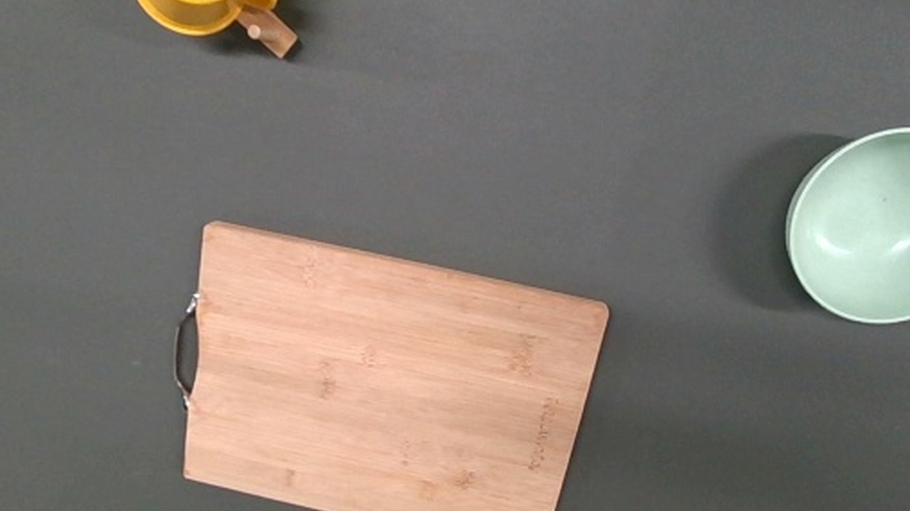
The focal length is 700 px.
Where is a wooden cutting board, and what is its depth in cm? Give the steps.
Location: (377, 389)
Opposite edges: (198, 351), (576, 432)
Size in the image = sqrt((576 - 198)**2 + (432 - 351)**2) = 387 px
Real size ~ 32.5 cm
Depth = focal length * real size / size in the image = 700 * 32.5 / 387 = 58.8 cm
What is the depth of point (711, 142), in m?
0.516
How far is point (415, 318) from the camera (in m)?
0.562
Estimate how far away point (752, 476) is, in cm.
58.3
